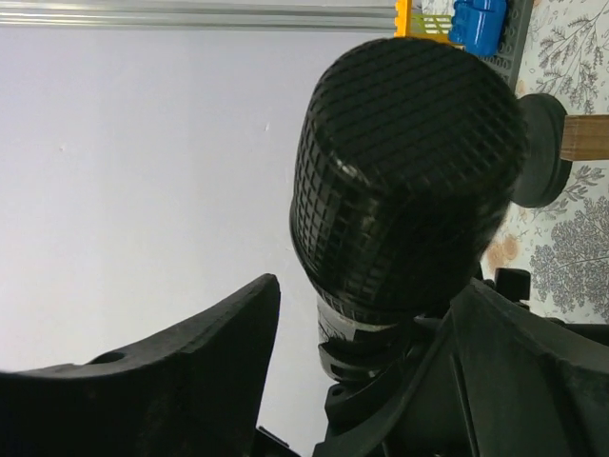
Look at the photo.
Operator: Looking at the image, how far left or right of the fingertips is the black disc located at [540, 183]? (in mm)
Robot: 163 millimeters to the right
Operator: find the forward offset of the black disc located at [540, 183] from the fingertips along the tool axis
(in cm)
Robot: 20.1 centimeters
